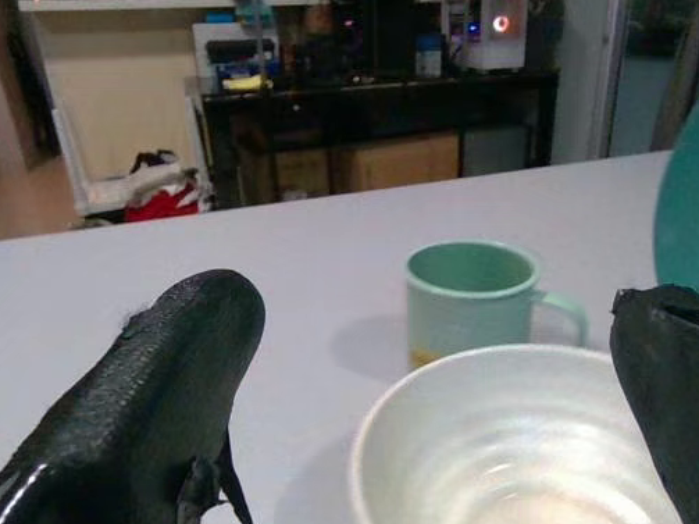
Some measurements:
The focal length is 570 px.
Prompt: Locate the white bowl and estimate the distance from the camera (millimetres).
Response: (510, 478), 278 mm

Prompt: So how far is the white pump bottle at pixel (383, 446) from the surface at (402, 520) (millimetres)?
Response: Not in frame

